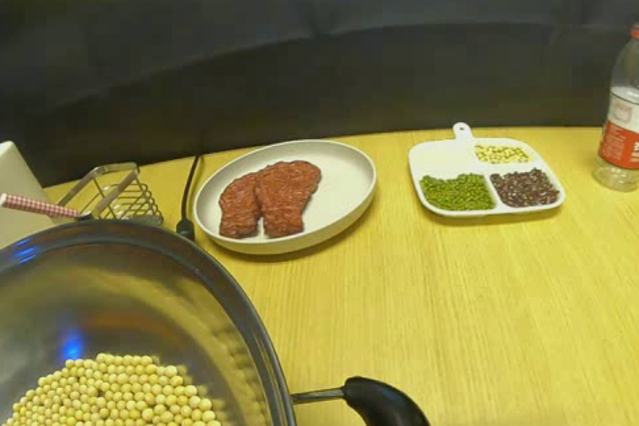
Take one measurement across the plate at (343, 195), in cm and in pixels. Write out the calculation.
Physical size ~ 20.6 cm
Edges: (194, 218), (375, 177)
Apparent size = sqrt((375 - 194)**2 + (218 - 177)**2) = 186 px
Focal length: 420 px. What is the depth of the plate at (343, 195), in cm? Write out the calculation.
Distance from the camera = focal length * physical size / apparent size = 420 * 20.6 / 186 = 46.5 cm
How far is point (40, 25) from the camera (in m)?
0.39
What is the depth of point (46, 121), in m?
0.52
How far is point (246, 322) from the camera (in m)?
0.13
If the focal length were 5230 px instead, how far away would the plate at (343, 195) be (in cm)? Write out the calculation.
Distance from the camera = focal length * physical size / apparent size = 5230 * 20.6 / 186 = 579.2 cm
